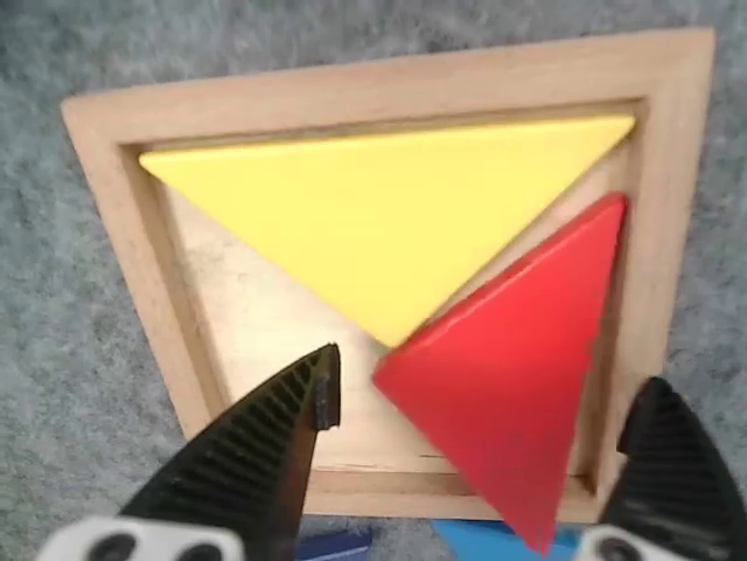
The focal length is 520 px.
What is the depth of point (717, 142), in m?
0.109
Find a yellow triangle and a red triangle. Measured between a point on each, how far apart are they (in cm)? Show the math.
Yellow triangle: at (374, 210), depth ≈ 11.3 cm
Red triangle: at (519, 403), depth ≈ 13.2 cm
Offset in the image plane ≈ 5.8 cm
Depth offset = 13.2 − 11.3 = 1.9 cm
Total distance = √(offset in the image plane² + depth offset²) = √(5.8² + 1.9²) = 6.1 cm
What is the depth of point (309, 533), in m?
0.185
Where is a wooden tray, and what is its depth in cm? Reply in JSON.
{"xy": [385, 76], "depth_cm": 10.1}
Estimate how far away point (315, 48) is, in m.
0.110
